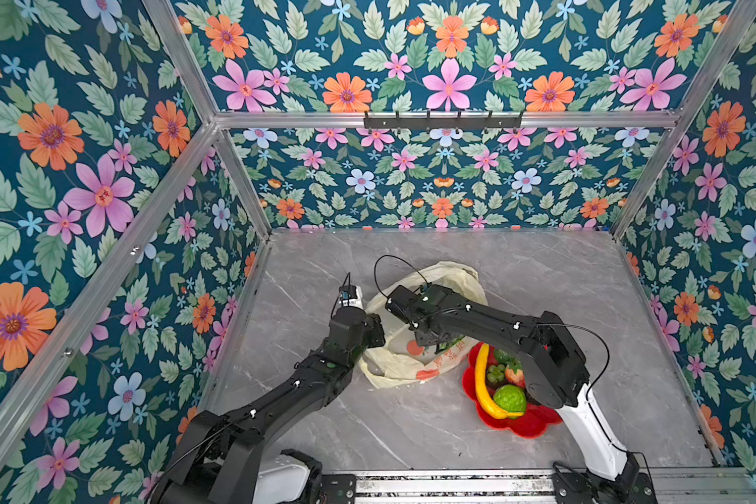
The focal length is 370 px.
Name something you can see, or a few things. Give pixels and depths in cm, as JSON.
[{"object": "red flower-shaped plastic bowl", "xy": [536, 419], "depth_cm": 82.7}, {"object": "cream plastic fruit-print bag", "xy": [402, 360], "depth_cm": 87.7}, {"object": "yellow fake banana", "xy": [489, 403], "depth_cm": 81.8}, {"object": "aluminium base rail", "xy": [483, 491], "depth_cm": 76.8}, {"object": "black hook rail", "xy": [372, 123], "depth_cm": 94.4}]
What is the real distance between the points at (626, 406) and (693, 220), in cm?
49.6
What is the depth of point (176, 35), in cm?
79.1
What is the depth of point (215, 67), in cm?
86.2
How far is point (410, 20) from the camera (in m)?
0.79
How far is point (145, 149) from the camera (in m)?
0.75
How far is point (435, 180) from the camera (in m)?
1.12
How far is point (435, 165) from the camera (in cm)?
107.8
